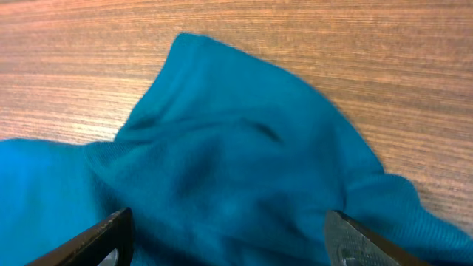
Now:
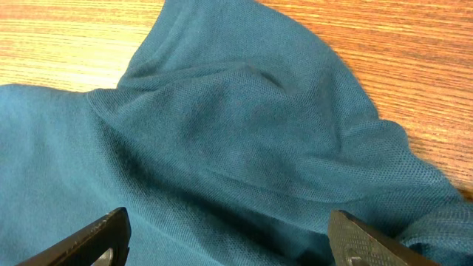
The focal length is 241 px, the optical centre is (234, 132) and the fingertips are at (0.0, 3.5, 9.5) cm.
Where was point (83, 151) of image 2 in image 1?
[73, 207]
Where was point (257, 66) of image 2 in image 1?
[254, 118]
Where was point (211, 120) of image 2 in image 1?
[205, 174]
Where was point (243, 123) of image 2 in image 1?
[239, 177]
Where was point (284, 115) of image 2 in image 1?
[282, 169]
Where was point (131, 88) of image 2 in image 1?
[128, 140]
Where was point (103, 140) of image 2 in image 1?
[93, 196]
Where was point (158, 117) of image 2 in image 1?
[151, 171]
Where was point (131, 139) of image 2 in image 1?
[123, 194]
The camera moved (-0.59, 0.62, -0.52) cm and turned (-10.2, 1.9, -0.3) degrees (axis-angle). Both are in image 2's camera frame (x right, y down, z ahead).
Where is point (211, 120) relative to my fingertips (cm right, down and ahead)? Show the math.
Same point in image 1: (205, 174)
Lens distortion: small, but the point shifts too little to triangulate reliably
Depth ≈ 14.6 cm
Right of the camera = (x − centre x) × depth / focal length = (211 − 234) × 14.6 / 241 = -1.4 cm
Down from the camera = (y − centre y) × depth / focal length = (120 − 132) × 14.6 / 241 = -0.7 cm
From the fingertips = (right, down, depth) − fingertips = (-1.4, -0.7, 14.6) − (0.0, 3.5, 9.5) = (-1.4, -4.2, 5.1) cm
Between the fingers? no
